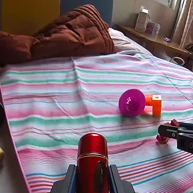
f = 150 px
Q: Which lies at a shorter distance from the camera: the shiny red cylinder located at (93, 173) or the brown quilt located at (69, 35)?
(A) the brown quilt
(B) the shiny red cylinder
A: B
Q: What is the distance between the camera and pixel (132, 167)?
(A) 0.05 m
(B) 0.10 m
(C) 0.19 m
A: C
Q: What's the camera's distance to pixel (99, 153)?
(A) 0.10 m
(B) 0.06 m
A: A
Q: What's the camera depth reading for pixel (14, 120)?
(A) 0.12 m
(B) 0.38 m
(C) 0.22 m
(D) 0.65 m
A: C
